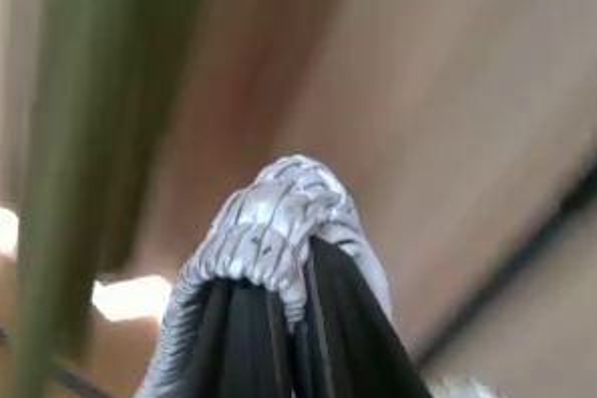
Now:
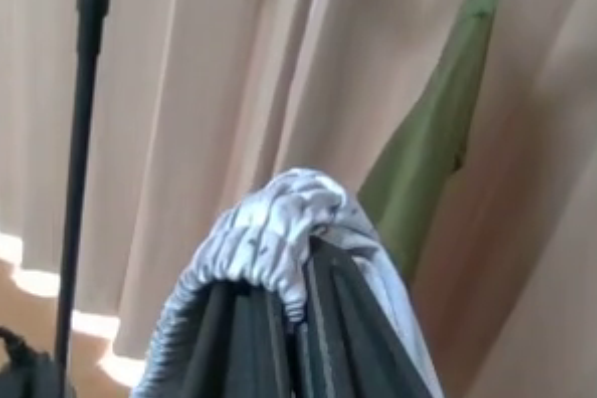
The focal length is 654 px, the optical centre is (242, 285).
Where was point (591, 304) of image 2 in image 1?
[393, 52]
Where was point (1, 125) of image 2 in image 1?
out of view
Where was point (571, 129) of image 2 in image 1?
out of view
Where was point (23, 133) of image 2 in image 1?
out of view
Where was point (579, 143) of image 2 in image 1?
out of view
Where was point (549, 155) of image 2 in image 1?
out of view
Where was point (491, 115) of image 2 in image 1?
out of view
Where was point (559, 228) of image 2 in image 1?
out of view
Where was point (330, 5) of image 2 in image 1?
out of view
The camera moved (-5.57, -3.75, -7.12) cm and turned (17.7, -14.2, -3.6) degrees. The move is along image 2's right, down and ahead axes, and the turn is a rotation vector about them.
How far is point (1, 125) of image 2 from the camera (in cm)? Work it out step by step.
Match in image 1: out of view, so can't triangulate
Estimated depth: about 110.9 cm
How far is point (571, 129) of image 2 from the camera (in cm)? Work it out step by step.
Match in image 1: out of view, so can't triangulate
Estimated depth: about 61.5 cm
